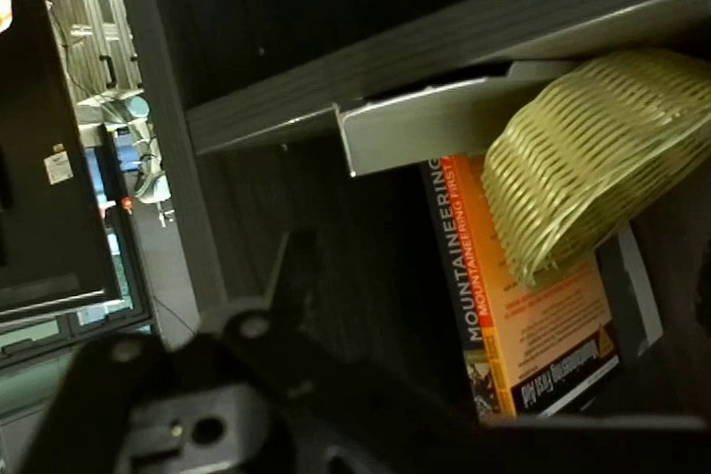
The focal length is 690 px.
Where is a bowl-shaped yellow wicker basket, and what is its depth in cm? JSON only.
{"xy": [601, 144], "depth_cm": 31.4}
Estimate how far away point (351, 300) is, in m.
0.456
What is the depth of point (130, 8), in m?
0.391
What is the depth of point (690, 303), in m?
0.573
